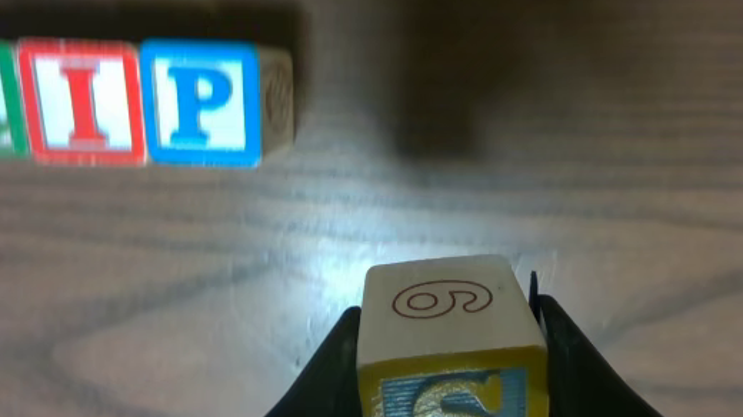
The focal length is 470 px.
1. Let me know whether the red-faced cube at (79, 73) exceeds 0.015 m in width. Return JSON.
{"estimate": true}
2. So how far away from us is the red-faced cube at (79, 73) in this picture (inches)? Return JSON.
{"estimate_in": 4.5}
